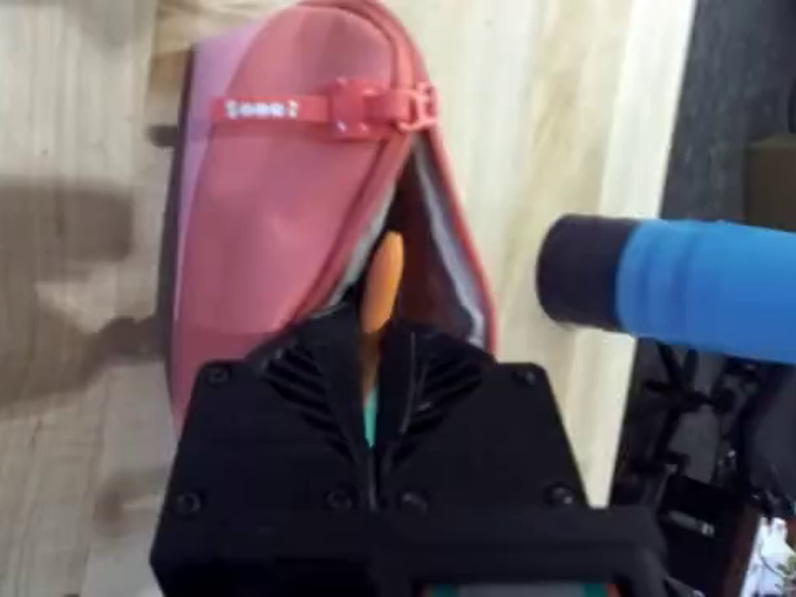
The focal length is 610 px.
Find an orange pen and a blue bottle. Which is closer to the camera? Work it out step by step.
Orange pen: pixel (383, 299), depth ≈ 20.3 cm
Blue bottle: pixel (762, 297), depth ≈ 30.0 cm
Comparison: 20.3 < 30.0
Answer: orange pen
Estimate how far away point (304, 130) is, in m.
0.186
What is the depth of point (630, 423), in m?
2.250
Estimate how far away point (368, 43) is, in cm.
19.4
